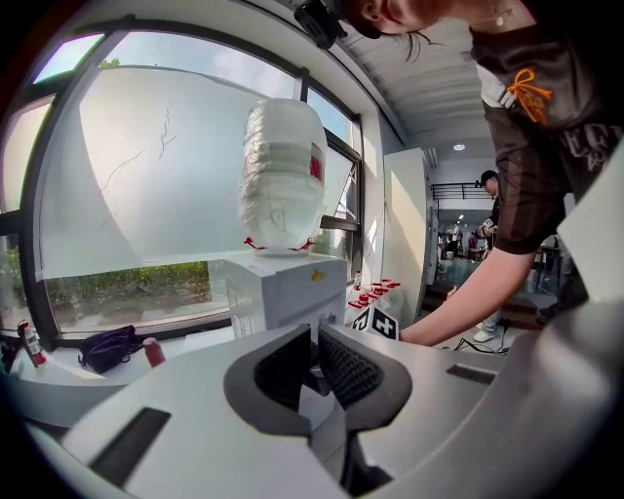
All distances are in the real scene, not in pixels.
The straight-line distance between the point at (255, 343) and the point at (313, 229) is 36.1 cm.
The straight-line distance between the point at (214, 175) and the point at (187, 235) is 36.6 cm.
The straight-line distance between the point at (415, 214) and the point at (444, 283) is 155.8 cm.
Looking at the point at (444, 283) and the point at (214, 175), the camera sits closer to the point at (214, 175).
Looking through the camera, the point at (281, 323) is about 28.3 cm away.
